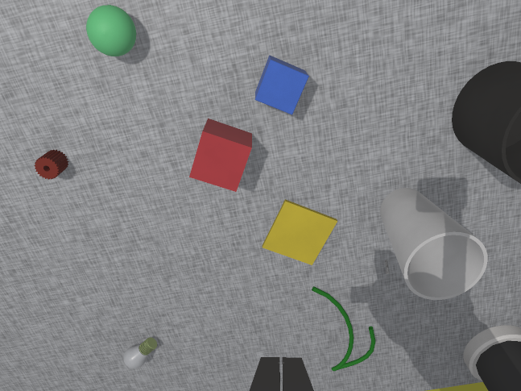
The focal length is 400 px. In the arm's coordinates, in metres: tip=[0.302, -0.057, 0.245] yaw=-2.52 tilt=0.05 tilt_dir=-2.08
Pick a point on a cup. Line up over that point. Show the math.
Cup: at (440, 256)
Spot straight below the gripper: (263, 123)
Offset right in the image ≈ 0.169 m
Offset up in the image ≈ -0.121 m
Image right, in the arm's axes = (cos(yaw), sin(yaw)) = (cos(-2.52), sin(-2.52)) = (-0.813, -0.582)
Image up, in the arm's axes = (-sin(yaw), cos(yaw)) = (0.582, -0.813)
Move = offset right × image right + offset up × image up = 0.169 × (-0.813, -0.582) + (-0.121) × (0.582, -0.813) = (-0.208, 0.000) m
Goal = tip + move = (0.302, -0.057) + (-0.208, 0.000) = (0.094, -0.057) m
Distance to move = √((-0.208)² + 0.000²) = 0.208 m
Lined up to begin with (within 0.02 m)? 0.208 ≥ 0.02, so no
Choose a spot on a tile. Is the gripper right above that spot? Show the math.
Tile: at (299, 232)
Spot straight below the gripper: (263, 123)
Offset right in the image ≈ 0.036 m
Offset up in the image ≈ -0.124 m
Image right, in the arm's axes = (cos(yaw), sin(yaw)) = (cos(-2.52), sin(-2.52)) = (-0.813, -0.582)
Image up, in the arm's axes = (-sin(yaw), cos(yaw)) = (0.582, -0.813)
Move = offset right × image right + offset up × image up = 0.036 × (-0.813, -0.582) + (-0.124) × (0.582, -0.813) = (-0.101, 0.080) m
Goal = tip + move = (0.302, -0.057) + (-0.101, 0.080) = (0.201, 0.023) m
Distance to move = √((-0.101)² + 0.080²) = 0.129 m
Lined up (within 0.02 m)? 0.129 ≥ 0.02, so no
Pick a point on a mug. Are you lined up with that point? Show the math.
Mug: at (496, 114)
Spot straight below the gripper: (263, 123)
Offset right in the image ≈ 0.189 m
Offset up in the image ≈ 0.020 m
Image right, in the arm's axes = (cos(yaw), sin(yaw)) = (cos(-2.52), sin(-2.52)) = (-0.813, -0.582)
Image up, in the arm's axes = (-sin(yaw), cos(yaw)) = (0.582, -0.813)
Move = offset right × image right + offset up × image up = 0.189 × (-0.813, -0.582) + 0.020 × (0.582, -0.813) = (-0.142, -0.126) m
Goal = tip + move = (0.302, -0.057) + (-0.142, -0.126) = (0.160, -0.183) m
Distance to move = √((-0.142)² + (-0.126)²) = 0.190 m
Lined up (within 0.02 m)? 0.190 ≥ 0.02, so no
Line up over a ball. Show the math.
Ball: at (111, 31)
Spot straight below the gripper: (263, 123)
Offset right in the image ≈ -0.121 m
Offset up in the image ≈ 0.090 m
Image right, in the arm's axes = (cos(yaw), sin(yaw)) = (cos(-2.52), sin(-2.52)) = (-0.813, -0.582)
Image up, in the arm's axes = (-sin(yaw), cos(yaw)) = (0.582, -0.813)
Move = offset right × image right + offset up × image up = -0.121 × (-0.813, -0.582) + 0.090 × (0.582, -0.813) = (0.151, -0.003) m
Goal = tip + move = (0.302, -0.057) + (0.151, -0.003) = (0.453, -0.060) m
Distance to move = √(0.151² + (-0.003)²) = 0.151 m
Lined up to begin with (within 0.02 m)? 0.151 ≥ 0.02, so no
